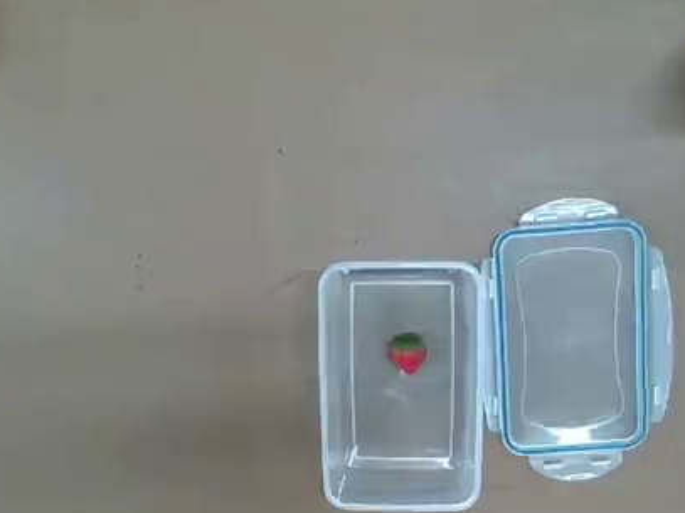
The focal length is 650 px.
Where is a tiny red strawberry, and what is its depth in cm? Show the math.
Position in the image: (408, 354)
Edges: (407, 333), (407, 375)
Size in the image = 375 - 333 = 42 px
True size ≈ 3.7 cm
Distance from the camera = focal length × true size / size in the image = 650 × 3.7 / 42 = 57.3 cm
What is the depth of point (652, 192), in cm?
54.7
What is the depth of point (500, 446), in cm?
58.7
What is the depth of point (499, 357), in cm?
56.4
